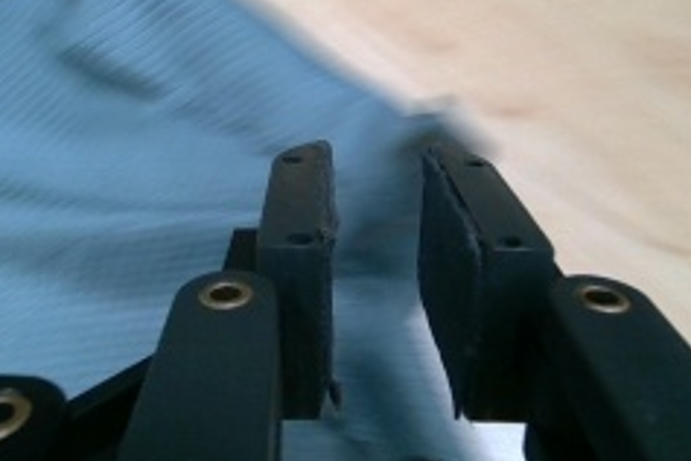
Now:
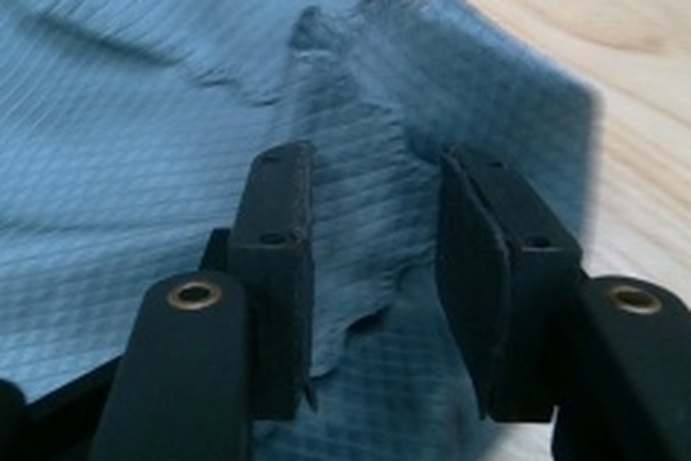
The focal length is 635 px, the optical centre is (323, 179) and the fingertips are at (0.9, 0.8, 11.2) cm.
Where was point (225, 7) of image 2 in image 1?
[201, 62]
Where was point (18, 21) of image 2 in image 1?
[53, 55]
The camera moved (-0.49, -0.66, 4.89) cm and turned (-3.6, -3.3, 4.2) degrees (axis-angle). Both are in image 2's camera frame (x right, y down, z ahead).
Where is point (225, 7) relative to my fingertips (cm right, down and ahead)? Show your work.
Same point in image 1: (201, 62)
Lens distortion: small
Without the rotation = (201, 62) rotated by (3.6, 3.3, -4.2) degrees = (227, 30)
Parallax in y = 30 - 7 = 23 px
Pixels from centre = 30 - 179 = -149 px
Depth = (focal length * move down - pixels from centre * move ahead) / parallax = (635 * (-0.66) - (-149) * 4.89) / 23 = (-419.1 - (-728.61)) / 23 = 309.51 / 23 = 13.5 cm
Right of the camera = (x - centre x) * depth / focal length = (225 - 323) * 13.5 / 635 = -2.1 cm
Down from the camera = (y - centre y) * depth / focal length = (7 - 179) * 13.5 / 635 = -3.7 cm
From the fingertips = (right, down, depth) - fingertips = (-2.1, -3.7, 13.5) - (0.9, 0.8, 11.2) = (-3.0, -4.5, 2.3) cm
Between the fingers? no
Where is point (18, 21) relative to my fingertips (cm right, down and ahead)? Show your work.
Same point in image 1: (53, 55)
Lens distortion: small
Without the rotation = (53, 55) rotated by (3.6, 3.3, -4.2) degrees = (82, 35)
Parallax in x = 82 - 18 = 64 px
Pixels from centre = 82 - 323 = -241 px
Depth = (focal length * move right - pixels from centre * move ahead) / parallax = (635 * (-0.49) - (-241) * 4.89) / 64 = (-311.15 - (-1178.49)) / 64 = 867.34 / 64 = 13.6 cm
Right of the camera = (x - centre x) * depth / focal length = (18 - 323) * 13.6 / 635 = -6.5 cm
Down from the camera = (y - centre y) * depth / focal length = (21 - 179) * 13.6 / 635 = -3.4 cm
From the fingertips = (right, down, depth) - fingertips = (-6.5, -3.4, 13.6) - (0.9, 0.8, 11.2) = (-7.4, -4.2, 2.4) cm
Between the fingers? no
